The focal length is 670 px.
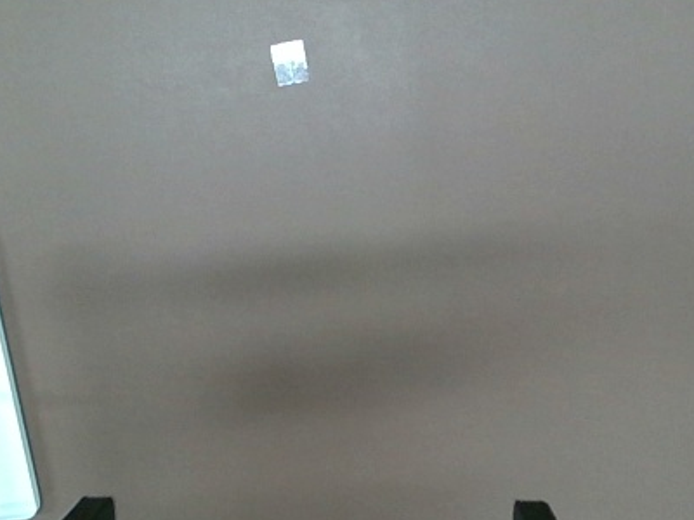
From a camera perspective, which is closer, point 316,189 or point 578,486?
point 316,189

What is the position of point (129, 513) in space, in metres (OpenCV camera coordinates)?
(-0.182, 0.212, 0.563)

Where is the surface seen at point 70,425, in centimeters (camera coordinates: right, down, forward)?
(-22.4, 13.4, 54.7)

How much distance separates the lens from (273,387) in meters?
0.55

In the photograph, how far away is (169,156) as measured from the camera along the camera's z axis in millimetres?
512

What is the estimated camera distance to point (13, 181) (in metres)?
0.51

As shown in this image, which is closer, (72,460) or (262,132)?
(262,132)

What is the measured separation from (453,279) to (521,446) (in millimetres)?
157

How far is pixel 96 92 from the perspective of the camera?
1.645ft

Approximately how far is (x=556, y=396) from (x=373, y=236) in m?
0.20

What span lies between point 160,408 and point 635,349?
1.293 feet

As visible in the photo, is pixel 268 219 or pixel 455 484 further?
pixel 455 484

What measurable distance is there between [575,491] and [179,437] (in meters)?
0.34

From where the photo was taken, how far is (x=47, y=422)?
21.47 inches

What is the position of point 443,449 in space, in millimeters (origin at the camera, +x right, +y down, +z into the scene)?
(81, 159, 563)

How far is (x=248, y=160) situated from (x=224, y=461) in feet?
0.81

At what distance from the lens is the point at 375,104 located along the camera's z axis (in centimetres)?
51.0

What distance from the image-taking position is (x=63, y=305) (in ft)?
1.74

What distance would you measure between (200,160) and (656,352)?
402 millimetres

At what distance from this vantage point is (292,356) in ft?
1.78

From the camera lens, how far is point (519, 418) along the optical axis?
1.838ft
